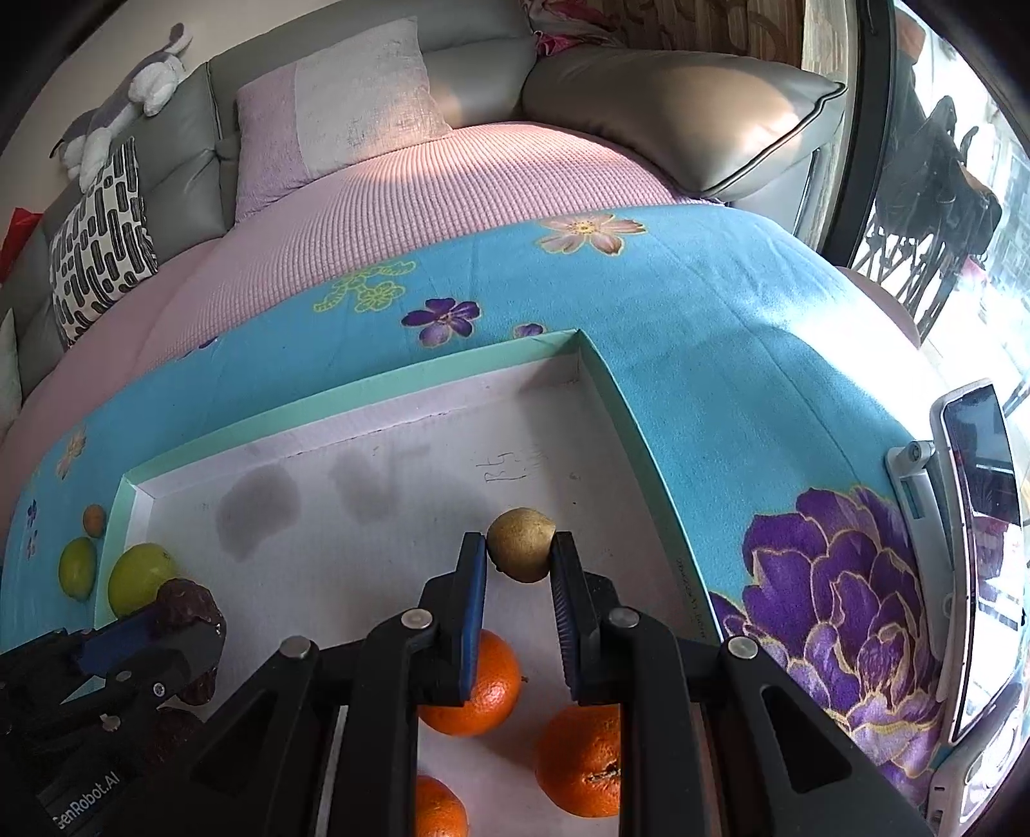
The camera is 13.9 cm above the table.
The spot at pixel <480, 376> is 1.5 cm above the table.
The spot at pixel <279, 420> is 2.2 cm above the table.
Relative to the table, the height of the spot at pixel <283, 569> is 0.0 cm.
